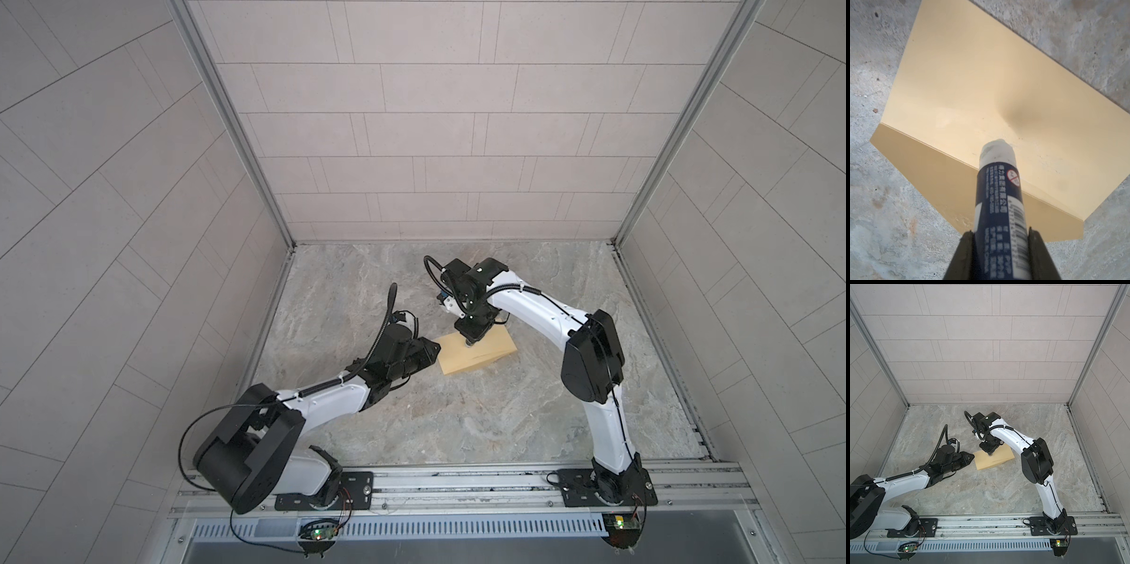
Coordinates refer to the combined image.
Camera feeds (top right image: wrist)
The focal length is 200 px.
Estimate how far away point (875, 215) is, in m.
0.208
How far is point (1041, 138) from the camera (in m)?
0.177
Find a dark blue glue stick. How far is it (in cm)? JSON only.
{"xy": [999, 200], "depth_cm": 9.3}
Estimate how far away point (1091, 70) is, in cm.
15.6
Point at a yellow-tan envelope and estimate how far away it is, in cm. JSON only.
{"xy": [990, 76], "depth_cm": 15.4}
